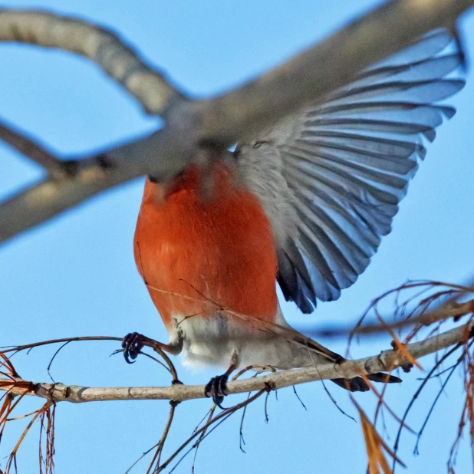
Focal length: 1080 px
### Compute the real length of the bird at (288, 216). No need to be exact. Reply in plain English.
My estimate is 15 cm.

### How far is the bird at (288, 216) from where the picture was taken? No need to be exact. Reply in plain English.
About 37 cm from the camera.

